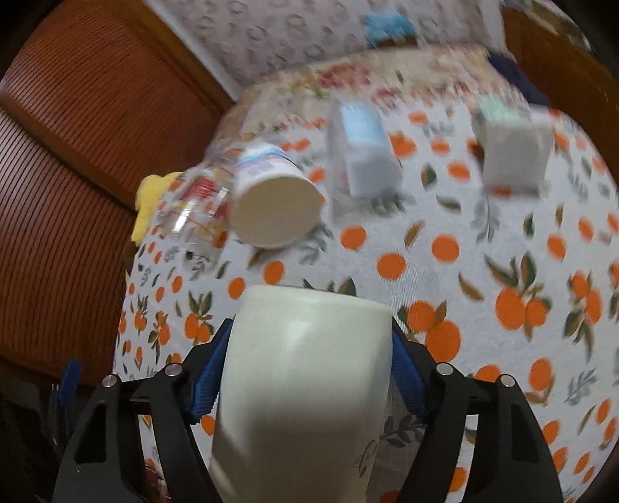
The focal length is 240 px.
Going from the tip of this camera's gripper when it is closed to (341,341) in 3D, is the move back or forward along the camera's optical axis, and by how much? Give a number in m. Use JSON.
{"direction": "back", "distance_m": 0.044}

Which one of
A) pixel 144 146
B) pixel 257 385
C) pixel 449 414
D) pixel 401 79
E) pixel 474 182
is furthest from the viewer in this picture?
pixel 144 146

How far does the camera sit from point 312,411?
0.072m

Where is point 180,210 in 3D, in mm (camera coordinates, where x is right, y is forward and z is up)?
(-123, 202, 49)

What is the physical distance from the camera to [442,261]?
145 mm

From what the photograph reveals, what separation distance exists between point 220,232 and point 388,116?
0.738 feet

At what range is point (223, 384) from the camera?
0.263 feet

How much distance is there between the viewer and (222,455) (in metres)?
0.069

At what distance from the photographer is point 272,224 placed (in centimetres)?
18.1

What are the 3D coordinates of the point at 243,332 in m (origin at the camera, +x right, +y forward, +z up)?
(-0.026, 0.090, -0.028)

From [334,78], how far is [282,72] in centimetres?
42.4

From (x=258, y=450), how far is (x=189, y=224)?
0.640 feet

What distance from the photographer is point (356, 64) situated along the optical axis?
0.829 meters

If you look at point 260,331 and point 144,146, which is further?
point 144,146

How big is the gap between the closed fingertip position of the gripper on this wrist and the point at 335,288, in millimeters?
49

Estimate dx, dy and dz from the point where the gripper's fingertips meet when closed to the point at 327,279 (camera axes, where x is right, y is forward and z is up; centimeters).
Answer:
(1.3, 4.8, 2.3)

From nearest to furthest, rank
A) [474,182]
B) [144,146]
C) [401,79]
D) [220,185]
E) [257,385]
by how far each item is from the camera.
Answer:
[257,385] → [474,182] → [220,185] → [401,79] → [144,146]

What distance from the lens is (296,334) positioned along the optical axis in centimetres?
8.6

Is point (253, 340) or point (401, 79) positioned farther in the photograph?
point (401, 79)

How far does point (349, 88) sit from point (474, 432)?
1032 mm

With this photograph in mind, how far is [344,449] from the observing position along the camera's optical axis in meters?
0.070

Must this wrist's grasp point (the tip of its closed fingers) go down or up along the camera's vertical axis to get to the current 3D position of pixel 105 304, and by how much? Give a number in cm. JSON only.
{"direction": "down", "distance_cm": 11.7}

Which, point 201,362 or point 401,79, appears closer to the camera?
point 201,362

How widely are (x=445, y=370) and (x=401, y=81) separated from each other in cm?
96.6

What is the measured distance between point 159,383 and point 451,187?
219mm

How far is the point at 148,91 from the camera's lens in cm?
65.9

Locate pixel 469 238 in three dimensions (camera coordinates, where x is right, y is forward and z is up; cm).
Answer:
(11.5, 14.1, 1.6)
